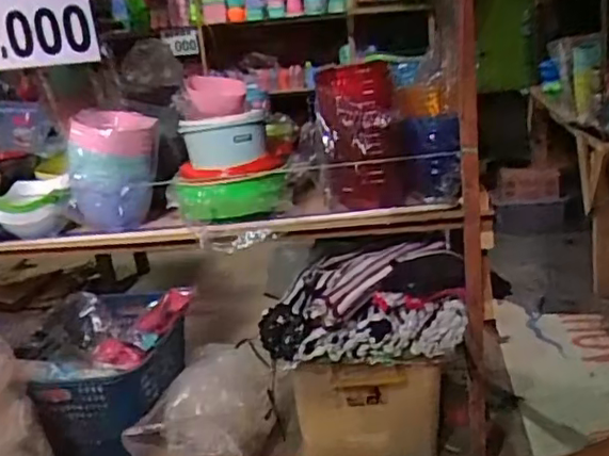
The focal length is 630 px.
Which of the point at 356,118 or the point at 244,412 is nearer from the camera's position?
the point at 356,118

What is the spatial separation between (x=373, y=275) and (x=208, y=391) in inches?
20.45

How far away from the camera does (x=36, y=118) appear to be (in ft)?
5.476

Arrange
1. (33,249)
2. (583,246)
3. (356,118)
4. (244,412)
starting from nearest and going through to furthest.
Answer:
(356,118), (33,249), (244,412), (583,246)

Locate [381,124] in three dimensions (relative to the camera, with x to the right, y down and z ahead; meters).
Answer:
(0.156, -0.212, 1.281)

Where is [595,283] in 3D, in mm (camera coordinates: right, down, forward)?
(1068, 206, 2277)

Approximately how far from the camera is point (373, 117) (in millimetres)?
1278

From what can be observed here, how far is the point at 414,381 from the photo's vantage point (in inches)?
56.28

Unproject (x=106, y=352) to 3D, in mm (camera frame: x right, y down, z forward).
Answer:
(-541, 340, 1751)

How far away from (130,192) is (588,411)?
1.290m

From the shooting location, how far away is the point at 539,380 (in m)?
1.752

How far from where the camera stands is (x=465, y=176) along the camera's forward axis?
1.225 metres

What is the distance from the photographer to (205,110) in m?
1.544

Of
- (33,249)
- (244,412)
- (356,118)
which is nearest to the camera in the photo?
(356,118)

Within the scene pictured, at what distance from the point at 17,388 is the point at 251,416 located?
530mm

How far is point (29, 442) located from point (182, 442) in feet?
1.094

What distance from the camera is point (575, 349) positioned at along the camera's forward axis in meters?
1.915

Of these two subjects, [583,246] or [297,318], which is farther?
[583,246]

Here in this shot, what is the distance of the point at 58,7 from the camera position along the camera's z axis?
1.209 meters

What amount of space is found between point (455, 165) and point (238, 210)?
1.491ft

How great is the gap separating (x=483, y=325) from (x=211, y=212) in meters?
0.632

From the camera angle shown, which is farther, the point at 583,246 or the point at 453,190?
the point at 583,246

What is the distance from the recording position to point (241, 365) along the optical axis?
1.597 m
